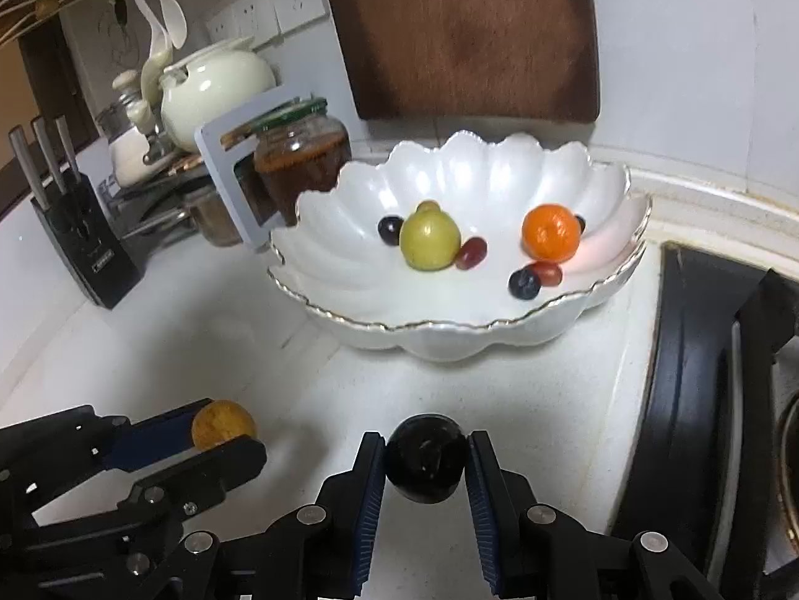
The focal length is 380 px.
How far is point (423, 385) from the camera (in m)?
0.24
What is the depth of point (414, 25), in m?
0.28
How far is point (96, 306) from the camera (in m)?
0.47
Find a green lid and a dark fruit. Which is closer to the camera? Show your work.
Green lid: at (293, 110), depth ≈ 30.0 cm
Dark fruit: at (427, 449), depth ≈ 11.3 cm
Depths: 11.3 < 30.0
Closer: dark fruit
